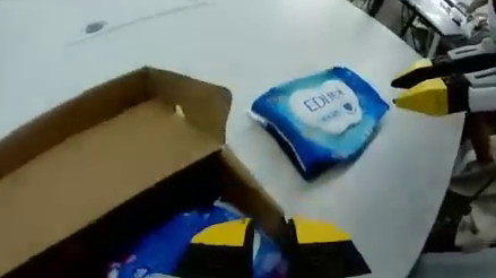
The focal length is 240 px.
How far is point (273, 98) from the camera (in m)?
0.272
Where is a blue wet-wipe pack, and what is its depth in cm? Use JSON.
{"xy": [322, 115], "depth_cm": 27.6}
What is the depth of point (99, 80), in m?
0.265
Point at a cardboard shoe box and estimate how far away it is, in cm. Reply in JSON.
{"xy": [166, 151], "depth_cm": 16.0}
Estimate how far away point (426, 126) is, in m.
0.386
